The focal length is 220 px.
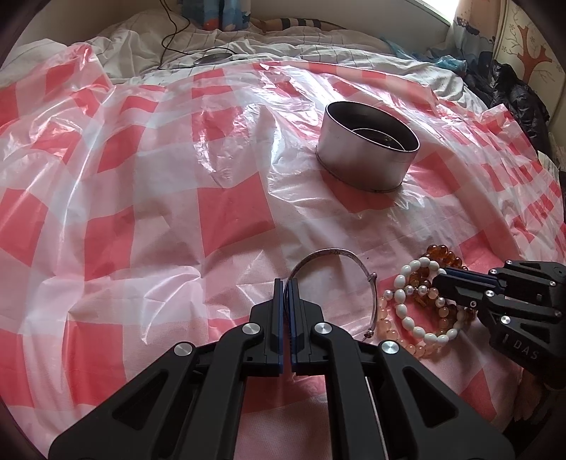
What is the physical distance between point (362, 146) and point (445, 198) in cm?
12.2

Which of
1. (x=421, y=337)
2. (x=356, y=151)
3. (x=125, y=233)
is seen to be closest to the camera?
(x=421, y=337)

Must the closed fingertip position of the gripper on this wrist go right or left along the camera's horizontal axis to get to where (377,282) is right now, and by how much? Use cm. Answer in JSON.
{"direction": "right", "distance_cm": 6.5}

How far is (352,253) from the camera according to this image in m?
0.142

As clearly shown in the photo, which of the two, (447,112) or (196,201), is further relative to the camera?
(447,112)

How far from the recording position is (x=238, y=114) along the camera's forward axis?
0.210m

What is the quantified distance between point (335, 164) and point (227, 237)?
0.365 ft

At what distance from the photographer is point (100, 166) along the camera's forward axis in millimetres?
161

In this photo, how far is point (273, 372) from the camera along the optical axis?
67 mm

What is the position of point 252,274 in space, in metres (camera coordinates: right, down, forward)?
(-0.018, 0.027, 0.134)

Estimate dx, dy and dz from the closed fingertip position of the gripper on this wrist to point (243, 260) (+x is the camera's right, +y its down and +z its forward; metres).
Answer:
(-0.024, -0.015, 0.009)

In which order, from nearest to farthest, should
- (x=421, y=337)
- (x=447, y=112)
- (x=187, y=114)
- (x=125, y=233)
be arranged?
(x=421, y=337) → (x=125, y=233) → (x=187, y=114) → (x=447, y=112)

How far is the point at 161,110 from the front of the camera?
226mm

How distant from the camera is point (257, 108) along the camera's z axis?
0.220 metres

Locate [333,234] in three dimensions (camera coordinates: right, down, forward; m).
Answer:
(0.035, 0.003, 0.146)

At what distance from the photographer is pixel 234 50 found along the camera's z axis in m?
0.456

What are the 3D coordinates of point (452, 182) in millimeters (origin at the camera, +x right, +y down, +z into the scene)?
(197, -55, 190)

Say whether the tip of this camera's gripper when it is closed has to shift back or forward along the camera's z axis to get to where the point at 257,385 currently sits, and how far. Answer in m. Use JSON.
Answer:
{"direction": "back", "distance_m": 0.048}

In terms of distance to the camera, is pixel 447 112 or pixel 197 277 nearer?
pixel 197 277

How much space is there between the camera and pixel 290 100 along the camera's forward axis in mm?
266

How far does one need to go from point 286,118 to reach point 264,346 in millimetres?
234

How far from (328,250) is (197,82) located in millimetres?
341

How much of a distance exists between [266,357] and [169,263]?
102 mm

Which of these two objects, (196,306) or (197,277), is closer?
(196,306)

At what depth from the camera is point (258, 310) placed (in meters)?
0.094

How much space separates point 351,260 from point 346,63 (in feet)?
2.127

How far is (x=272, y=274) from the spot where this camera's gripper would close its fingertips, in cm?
0.9
